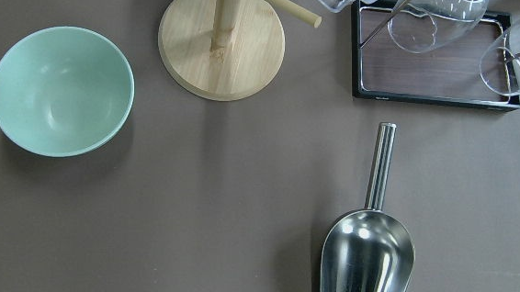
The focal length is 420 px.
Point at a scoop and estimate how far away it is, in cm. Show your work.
Pixel: (367, 269)
Edge pixels: (326, 235), (411, 238)
Span in pixels = sqrt((411 - 326)^2 + (238 - 235)^2) = 85 px
Real span ≈ 8.5 cm
Distance = focal length * real span / span in pixels = 420 * 8.5 / 85 = 42.0 cm
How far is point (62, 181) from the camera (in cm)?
44.9
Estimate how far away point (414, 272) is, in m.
0.472
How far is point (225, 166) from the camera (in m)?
0.476
